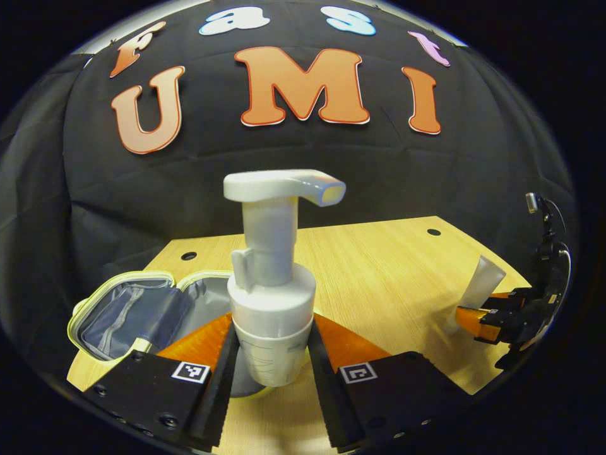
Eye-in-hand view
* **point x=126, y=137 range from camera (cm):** 40.3
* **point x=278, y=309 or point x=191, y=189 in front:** point x=278, y=309
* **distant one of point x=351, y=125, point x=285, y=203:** point x=351, y=125
